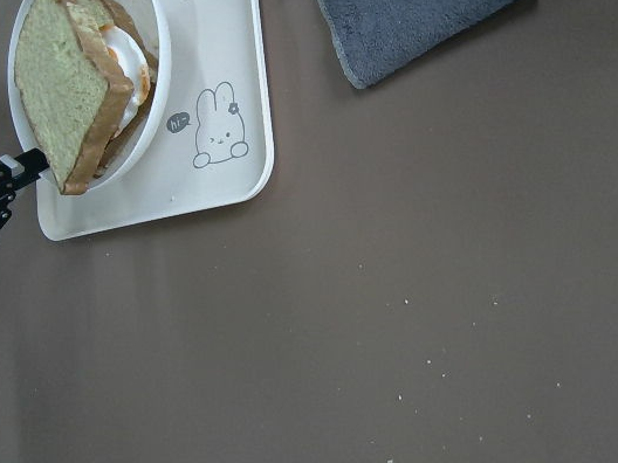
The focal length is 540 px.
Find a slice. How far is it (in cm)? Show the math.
Position in the image: (74, 88)
Endpoints: (34, 2), (102, 152)
Span in the image = √((102 − 34)² + (152 − 2)²) = 165 px
Real span ≈ 13.7 cm
Distance = focal length × real span / span in the image = 540 × 13.7 / 165 = 44.8 cm
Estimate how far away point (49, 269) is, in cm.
55.7
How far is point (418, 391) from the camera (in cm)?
32.4
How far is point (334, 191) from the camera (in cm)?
36.6
